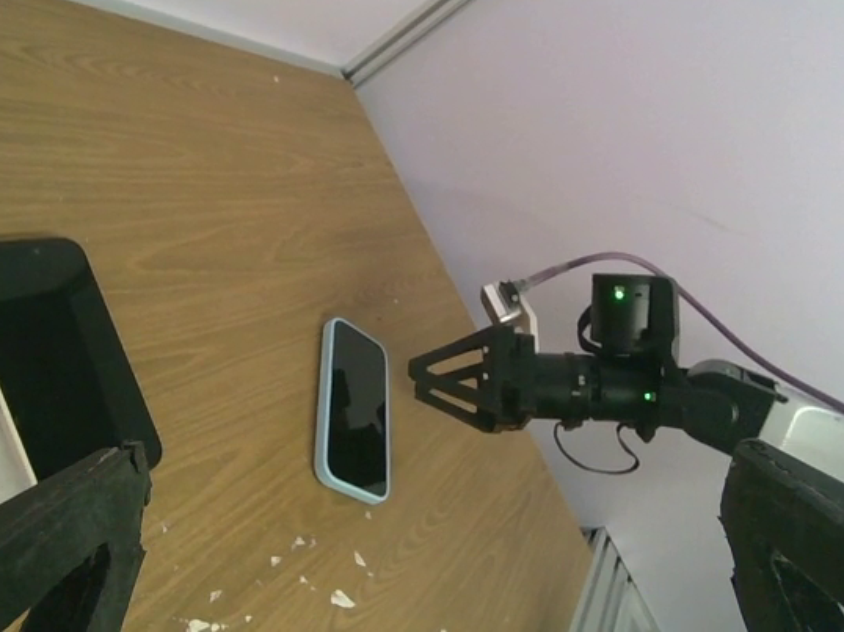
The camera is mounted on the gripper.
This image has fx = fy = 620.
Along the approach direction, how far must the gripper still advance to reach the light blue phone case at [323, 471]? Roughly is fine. 27 cm
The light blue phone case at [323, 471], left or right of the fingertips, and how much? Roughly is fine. Left: 8 cm
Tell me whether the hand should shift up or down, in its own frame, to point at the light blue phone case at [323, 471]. Down
